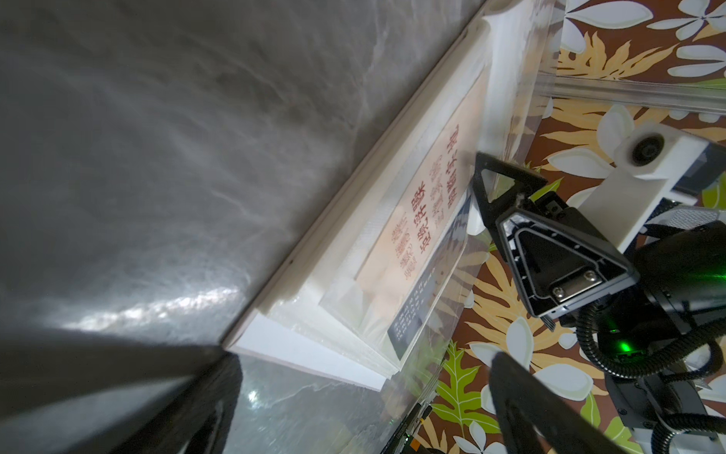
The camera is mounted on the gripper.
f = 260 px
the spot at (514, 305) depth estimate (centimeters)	67
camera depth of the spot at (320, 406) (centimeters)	17
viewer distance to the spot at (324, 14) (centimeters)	7
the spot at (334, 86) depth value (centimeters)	8
